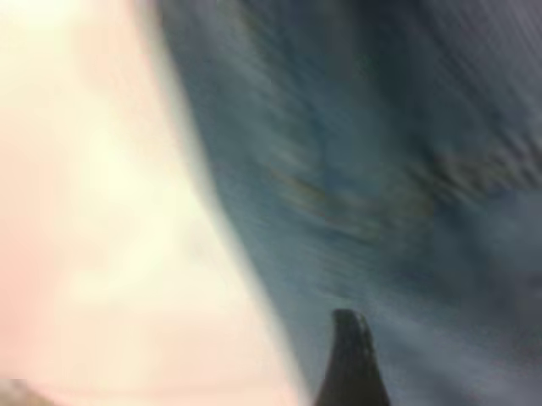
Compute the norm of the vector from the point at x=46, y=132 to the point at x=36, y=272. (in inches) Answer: Roughly 2.9 in.
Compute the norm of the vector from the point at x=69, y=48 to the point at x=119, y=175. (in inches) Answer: Roughly 1.9 in.
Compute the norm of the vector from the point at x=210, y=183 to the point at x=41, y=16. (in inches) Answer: Roughly 3.2 in.
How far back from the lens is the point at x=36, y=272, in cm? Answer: 23.7 cm, roughly.
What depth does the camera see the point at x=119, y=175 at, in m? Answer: Roughly 0.195 m.
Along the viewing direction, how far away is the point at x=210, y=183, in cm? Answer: Somewhere near 18.1 cm.
